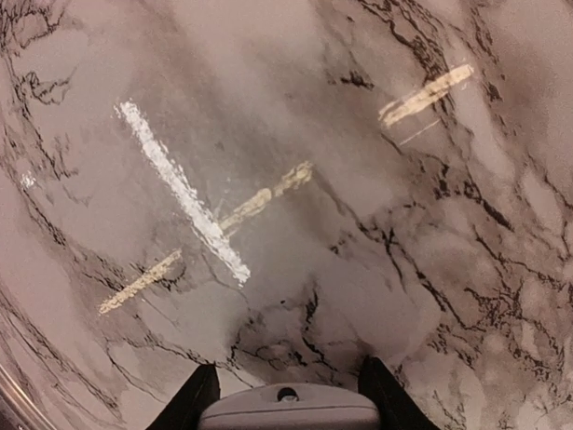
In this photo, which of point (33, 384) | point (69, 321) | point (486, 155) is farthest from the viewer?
point (33, 384)

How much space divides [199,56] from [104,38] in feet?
0.118

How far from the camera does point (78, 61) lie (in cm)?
8.2

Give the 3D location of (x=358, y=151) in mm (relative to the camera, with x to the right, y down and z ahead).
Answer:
(18, -16, 77)

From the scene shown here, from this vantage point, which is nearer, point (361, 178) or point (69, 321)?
point (361, 178)

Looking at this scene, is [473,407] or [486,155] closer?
[486,155]

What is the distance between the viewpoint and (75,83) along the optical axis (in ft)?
0.278

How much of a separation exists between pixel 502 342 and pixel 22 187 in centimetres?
19.0

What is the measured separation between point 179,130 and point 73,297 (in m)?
0.088

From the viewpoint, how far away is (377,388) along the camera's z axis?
0.267ft

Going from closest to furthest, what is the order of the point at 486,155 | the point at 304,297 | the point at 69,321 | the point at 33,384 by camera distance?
the point at 486,155, the point at 304,297, the point at 69,321, the point at 33,384

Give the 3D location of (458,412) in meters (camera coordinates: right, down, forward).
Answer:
(0.067, 0.077, 0.096)

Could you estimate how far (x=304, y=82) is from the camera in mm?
75

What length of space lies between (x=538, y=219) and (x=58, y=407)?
0.273 metres

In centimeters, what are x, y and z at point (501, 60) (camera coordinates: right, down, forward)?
(5.6, -4.0, 6.3)

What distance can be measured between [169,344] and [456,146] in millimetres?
114

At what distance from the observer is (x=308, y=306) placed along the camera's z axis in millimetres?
92

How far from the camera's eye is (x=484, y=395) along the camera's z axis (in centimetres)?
9.2

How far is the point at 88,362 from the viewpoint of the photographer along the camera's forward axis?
124 millimetres

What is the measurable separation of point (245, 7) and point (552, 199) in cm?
10.0

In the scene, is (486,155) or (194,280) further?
(194,280)

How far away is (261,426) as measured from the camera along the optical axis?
64mm

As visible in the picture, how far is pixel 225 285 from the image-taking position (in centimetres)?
9.5
